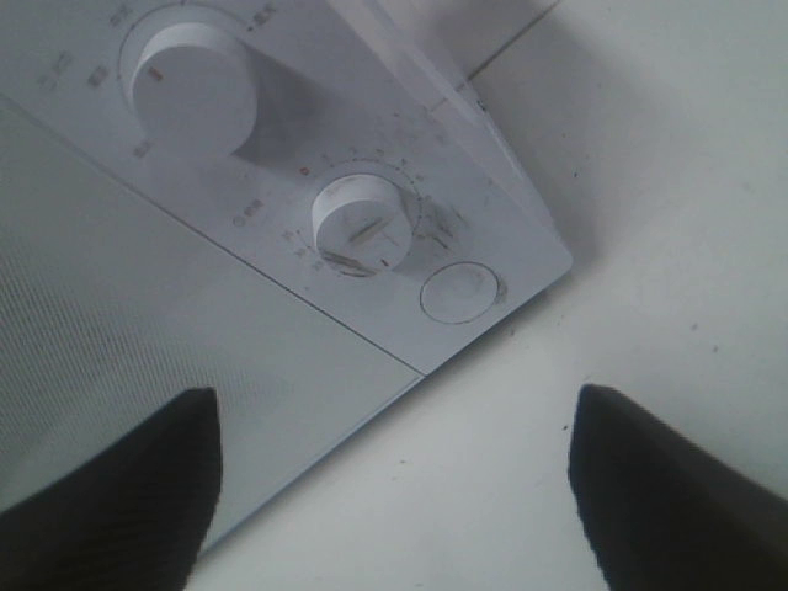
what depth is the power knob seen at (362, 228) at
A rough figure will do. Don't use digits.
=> two hundred twenty-two millimetres
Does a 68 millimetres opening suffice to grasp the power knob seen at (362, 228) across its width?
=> yep
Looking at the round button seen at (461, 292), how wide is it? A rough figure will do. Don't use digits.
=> thirty-five millimetres
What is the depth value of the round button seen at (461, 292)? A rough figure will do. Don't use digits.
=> two hundred seventy-one millimetres
